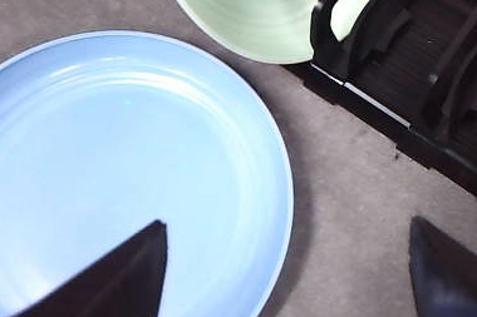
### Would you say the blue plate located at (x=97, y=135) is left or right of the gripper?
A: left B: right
A

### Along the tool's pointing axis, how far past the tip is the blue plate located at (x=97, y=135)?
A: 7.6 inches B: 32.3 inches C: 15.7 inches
A

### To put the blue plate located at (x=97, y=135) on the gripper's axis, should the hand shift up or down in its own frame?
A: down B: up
A

